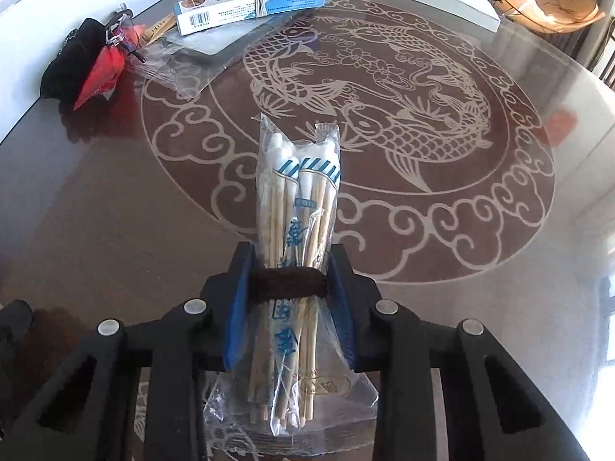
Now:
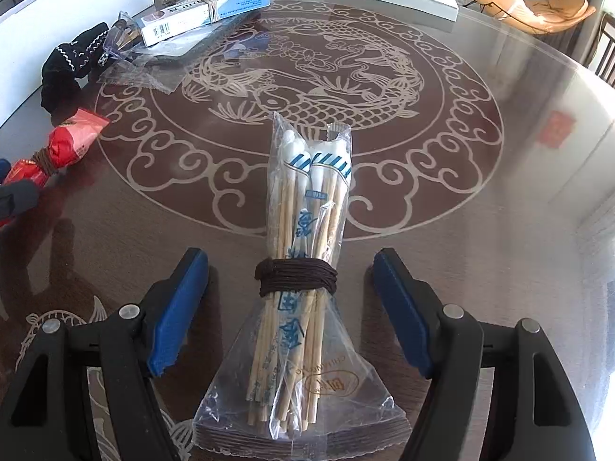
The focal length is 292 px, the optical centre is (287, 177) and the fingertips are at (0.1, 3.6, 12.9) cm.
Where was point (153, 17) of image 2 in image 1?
[192, 4]
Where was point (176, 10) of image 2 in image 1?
out of view
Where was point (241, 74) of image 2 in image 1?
[320, 85]
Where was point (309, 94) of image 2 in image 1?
[398, 116]
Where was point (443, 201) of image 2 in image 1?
[518, 236]
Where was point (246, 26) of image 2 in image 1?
[303, 23]
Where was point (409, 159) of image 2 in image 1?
[494, 194]
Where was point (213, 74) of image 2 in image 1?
[287, 82]
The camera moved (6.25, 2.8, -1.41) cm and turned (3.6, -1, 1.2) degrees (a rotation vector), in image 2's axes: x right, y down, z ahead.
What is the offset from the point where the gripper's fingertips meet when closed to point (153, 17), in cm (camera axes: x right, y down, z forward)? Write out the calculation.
Same point in image 1: (192, 4)
Lens distortion: too large to triangulate
Depth ~ 23.8 cm
Right of the camera ~ -13.5 cm
Down from the camera ~ -16.1 cm
Offset = (right, down, depth) - fingertips = (-13.5, -16.1, 23.8) - (0.1, 3.6, 12.9) = (-13.6, -19.7, 10.9) cm
Would closing now pinch that exact spot? no
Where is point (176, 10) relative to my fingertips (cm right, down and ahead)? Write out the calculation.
Same point in image 1: out of view, so can't triangulate
Depth ~ 24.5 cm
Right of the camera ~ -11.2 cm
Down from the camera ~ -16.9 cm
Offset = (right, down, depth) - fingertips = (-11.2, -16.9, 24.5) - (0.1, 3.6, 12.9) = (-11.3, -20.5, 11.6) cm
Would closing now pinch that exact spot? no
